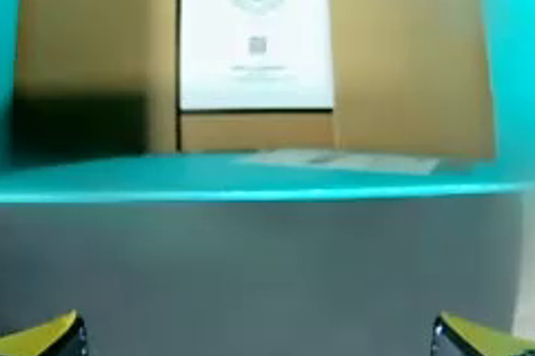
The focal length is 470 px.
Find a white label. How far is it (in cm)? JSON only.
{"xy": [254, 12], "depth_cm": 34.4}
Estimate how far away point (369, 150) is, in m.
0.35
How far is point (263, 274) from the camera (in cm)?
34.9
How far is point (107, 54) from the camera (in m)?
0.34
